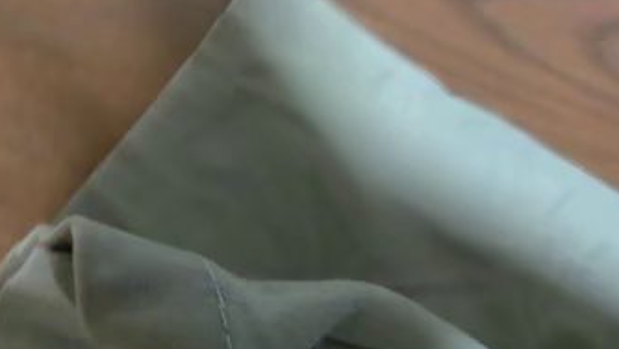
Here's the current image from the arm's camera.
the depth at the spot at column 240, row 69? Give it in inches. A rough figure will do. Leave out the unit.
11
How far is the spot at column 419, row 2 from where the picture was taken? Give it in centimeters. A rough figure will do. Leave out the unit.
34
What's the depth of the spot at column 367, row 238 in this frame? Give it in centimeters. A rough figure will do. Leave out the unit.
29
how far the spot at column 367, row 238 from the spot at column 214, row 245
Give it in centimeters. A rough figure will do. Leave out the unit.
7
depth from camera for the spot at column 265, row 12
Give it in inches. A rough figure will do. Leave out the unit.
12
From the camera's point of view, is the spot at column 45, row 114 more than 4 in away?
Yes
